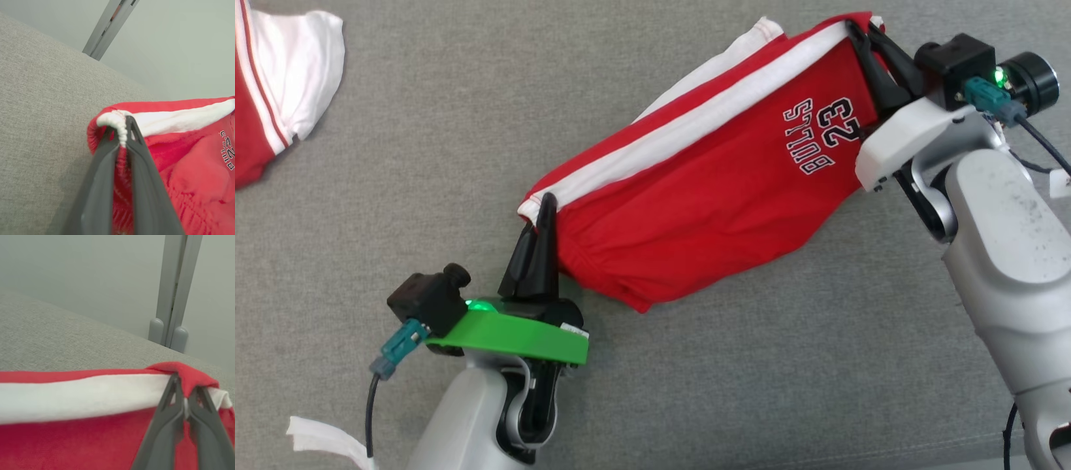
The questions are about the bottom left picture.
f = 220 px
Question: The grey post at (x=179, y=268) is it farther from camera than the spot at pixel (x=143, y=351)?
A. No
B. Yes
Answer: B. Yes

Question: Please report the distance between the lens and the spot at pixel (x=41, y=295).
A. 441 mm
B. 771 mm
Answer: B. 771 mm

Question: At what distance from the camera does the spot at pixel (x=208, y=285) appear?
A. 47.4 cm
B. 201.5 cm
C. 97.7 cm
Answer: A. 47.4 cm

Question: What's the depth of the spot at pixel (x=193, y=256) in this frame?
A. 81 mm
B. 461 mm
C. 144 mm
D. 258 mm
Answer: B. 461 mm

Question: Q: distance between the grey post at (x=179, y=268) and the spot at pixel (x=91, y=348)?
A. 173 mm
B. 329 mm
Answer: B. 329 mm

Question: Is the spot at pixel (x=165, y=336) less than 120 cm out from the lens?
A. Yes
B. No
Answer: A. Yes

